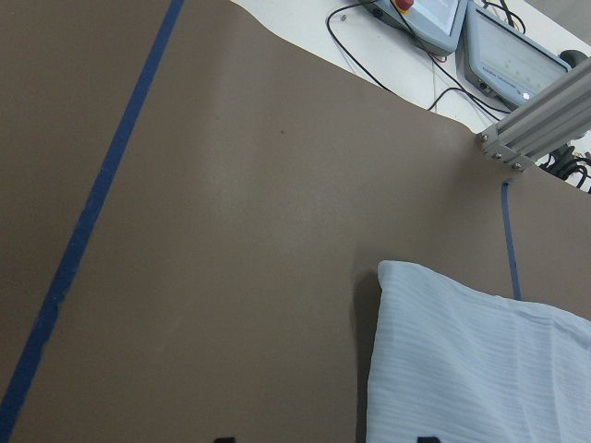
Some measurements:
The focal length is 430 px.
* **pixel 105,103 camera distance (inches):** 12.4
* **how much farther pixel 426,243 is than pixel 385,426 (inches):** 4.4
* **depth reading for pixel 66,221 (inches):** 10.6
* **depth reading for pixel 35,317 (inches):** 9.5
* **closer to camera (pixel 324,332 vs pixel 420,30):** pixel 324,332
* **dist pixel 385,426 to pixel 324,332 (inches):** 3.0
